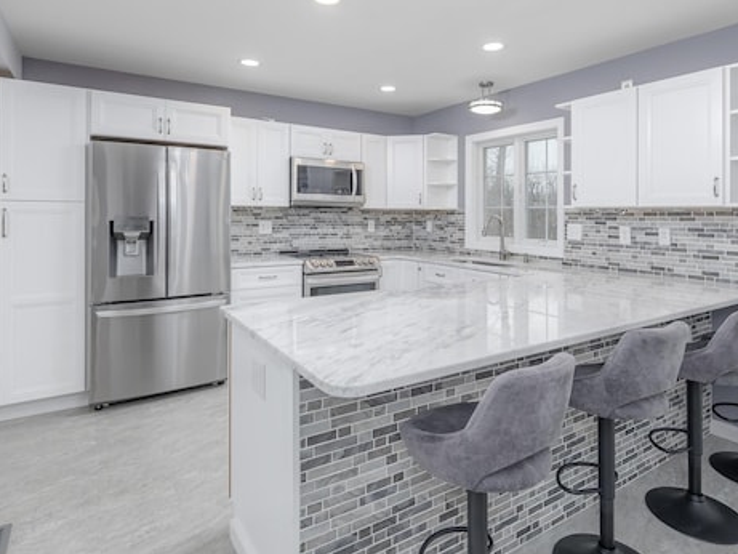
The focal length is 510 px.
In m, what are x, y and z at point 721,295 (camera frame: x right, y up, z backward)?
(1.81, -0.10, -2.60)

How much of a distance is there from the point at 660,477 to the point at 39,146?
4148 millimetres

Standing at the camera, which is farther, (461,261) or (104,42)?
(461,261)

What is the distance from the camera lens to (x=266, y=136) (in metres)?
4.53

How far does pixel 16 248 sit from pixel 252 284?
162cm

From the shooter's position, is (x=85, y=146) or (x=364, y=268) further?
(x=364, y=268)

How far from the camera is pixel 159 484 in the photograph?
2512 millimetres

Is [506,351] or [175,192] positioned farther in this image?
[175,192]

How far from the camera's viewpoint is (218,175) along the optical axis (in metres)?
3.80

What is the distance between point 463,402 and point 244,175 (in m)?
3.30

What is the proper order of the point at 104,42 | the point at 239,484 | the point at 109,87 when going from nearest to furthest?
the point at 239,484 < the point at 104,42 < the point at 109,87

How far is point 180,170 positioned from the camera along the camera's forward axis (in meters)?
3.63

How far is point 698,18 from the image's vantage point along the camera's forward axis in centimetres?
292

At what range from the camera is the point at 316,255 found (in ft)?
15.9

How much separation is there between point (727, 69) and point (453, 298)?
191cm

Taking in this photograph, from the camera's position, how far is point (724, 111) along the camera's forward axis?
2.71m

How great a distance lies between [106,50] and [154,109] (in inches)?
18.9

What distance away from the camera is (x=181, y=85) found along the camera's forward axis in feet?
14.2

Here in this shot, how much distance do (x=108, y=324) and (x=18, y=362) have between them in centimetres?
57

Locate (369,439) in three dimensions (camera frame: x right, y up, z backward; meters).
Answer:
(0.00, -0.52, -1.62)

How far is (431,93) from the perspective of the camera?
4.70m

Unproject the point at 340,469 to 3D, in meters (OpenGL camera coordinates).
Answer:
(-0.09, -0.60, -1.56)

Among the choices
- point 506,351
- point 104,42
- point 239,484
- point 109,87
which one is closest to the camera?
point 506,351
